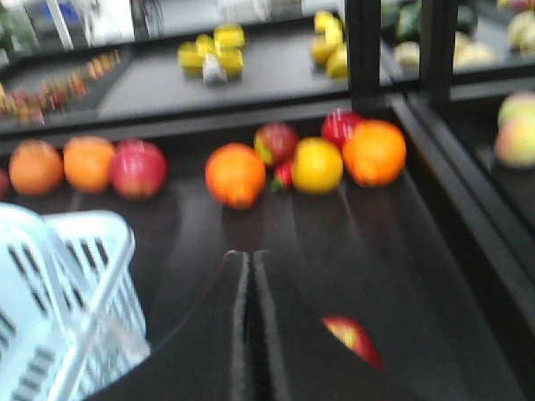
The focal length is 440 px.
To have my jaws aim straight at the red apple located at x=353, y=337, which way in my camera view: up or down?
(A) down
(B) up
(A)
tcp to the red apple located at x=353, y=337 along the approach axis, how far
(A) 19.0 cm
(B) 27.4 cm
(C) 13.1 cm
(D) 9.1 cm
(A)
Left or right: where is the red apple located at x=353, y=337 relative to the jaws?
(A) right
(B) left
(A)
